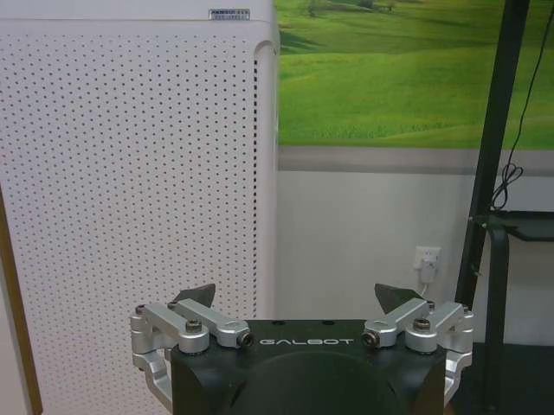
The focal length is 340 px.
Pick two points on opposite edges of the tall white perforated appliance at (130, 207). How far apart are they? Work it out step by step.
Real size ≈ 53.4 cm
Opposite edges: (6, 207), (273, 207)
Size in the image = 273 − 6 = 267 px
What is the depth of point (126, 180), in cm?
64.5
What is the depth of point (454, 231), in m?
1.154
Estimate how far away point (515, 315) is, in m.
1.217
